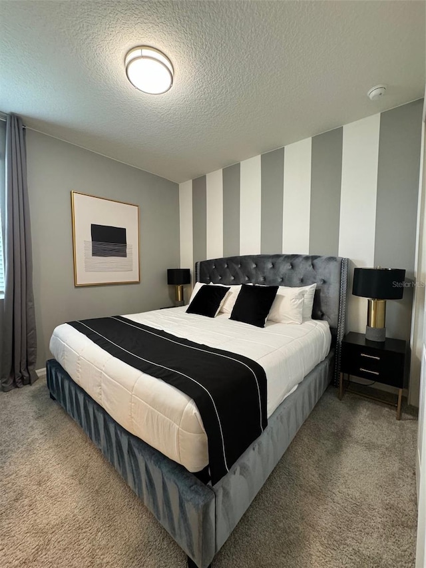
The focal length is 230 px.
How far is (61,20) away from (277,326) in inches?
105

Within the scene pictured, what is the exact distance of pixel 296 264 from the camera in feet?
8.86

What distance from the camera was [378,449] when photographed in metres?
1.59

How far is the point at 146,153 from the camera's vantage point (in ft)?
9.85

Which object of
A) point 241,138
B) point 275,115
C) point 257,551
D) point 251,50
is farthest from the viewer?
point 241,138

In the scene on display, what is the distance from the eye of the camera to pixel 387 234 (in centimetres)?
221

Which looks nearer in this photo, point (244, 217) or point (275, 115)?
point (275, 115)

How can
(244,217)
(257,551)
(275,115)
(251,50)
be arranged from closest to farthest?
1. (257,551)
2. (251,50)
3. (275,115)
4. (244,217)

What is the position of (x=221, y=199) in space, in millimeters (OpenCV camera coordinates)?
(139, -1308, 3506)

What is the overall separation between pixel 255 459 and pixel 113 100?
2.88 meters

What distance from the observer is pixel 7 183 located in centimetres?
227

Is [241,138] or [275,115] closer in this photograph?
[275,115]

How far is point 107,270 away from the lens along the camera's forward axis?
3.16m

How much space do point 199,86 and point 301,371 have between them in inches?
94.7

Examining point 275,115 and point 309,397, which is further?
point 275,115

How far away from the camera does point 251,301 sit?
238cm

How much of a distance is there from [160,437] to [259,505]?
2.39ft

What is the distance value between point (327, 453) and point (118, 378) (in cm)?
149

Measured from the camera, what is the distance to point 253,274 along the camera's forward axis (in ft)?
10.1

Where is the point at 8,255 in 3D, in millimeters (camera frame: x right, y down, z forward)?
(-2061, -289, 2289)

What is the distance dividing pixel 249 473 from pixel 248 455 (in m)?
0.09

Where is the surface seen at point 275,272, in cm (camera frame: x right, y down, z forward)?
(80, -15, 287)

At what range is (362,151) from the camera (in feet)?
7.57
